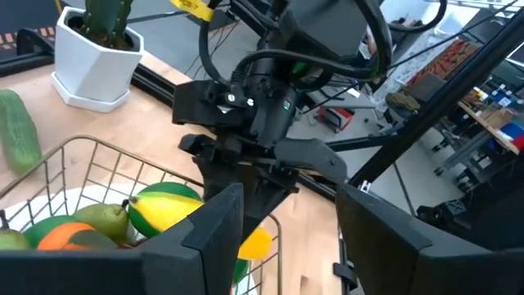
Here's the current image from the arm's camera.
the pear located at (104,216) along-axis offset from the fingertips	149 millimeters.
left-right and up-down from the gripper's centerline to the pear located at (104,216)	Left 186 millimeters, down 112 millimeters.
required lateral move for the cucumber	Left.
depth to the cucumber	364 millimeters.
